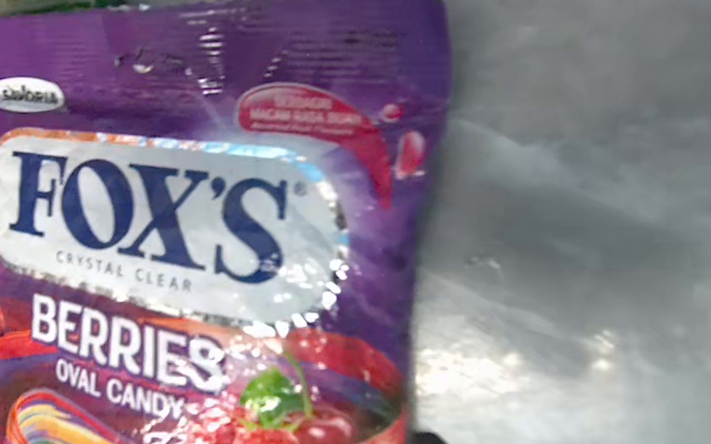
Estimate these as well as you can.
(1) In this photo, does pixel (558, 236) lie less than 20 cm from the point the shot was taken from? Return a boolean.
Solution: true
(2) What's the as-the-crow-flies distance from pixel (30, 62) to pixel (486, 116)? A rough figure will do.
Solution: 10 cm
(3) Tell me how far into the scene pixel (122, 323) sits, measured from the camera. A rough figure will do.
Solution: 12 cm
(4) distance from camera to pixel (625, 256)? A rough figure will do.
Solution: 13 cm
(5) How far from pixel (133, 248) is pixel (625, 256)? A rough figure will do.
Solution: 10 cm
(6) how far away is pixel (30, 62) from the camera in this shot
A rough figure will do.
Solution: 11 cm
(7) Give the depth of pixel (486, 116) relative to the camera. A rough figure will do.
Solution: 12 cm
